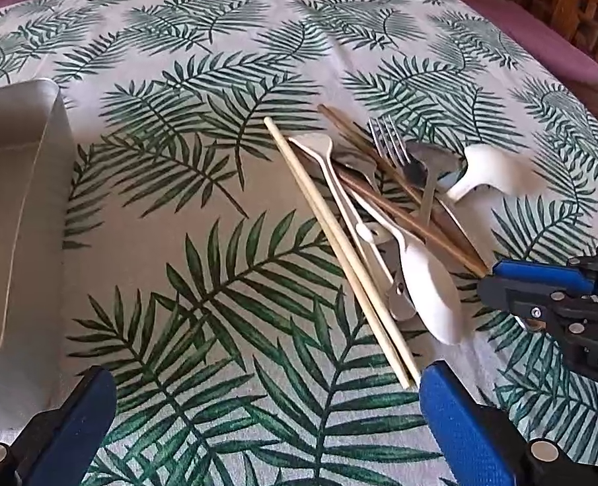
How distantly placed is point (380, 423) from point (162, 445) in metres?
0.097

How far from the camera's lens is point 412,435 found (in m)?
0.166

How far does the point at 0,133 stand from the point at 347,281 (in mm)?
263

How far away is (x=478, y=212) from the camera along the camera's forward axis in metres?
0.262

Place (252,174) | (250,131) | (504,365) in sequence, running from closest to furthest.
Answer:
(504,365) < (252,174) < (250,131)

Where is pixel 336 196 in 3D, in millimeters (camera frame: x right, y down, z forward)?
(22, -28, 238)

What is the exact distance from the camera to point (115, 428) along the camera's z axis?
0.491 feet

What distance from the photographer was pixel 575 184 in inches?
12.24

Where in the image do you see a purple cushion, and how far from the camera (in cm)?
(534, 32), 92.8 cm

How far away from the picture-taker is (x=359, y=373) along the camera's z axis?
0.183 meters

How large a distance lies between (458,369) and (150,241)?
0.177 m

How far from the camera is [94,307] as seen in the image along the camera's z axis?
18.4cm

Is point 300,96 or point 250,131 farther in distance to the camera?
point 300,96

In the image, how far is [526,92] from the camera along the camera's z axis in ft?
1.342

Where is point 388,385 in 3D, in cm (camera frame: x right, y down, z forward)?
(4.3, 6.6, 18.1)

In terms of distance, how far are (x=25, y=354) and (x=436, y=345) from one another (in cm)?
19.0

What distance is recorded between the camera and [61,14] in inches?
16.25

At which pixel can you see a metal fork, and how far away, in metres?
(392, 145), 0.293 metres

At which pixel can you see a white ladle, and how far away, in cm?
(488,171), 26.1 cm

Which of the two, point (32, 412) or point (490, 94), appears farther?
point (490, 94)
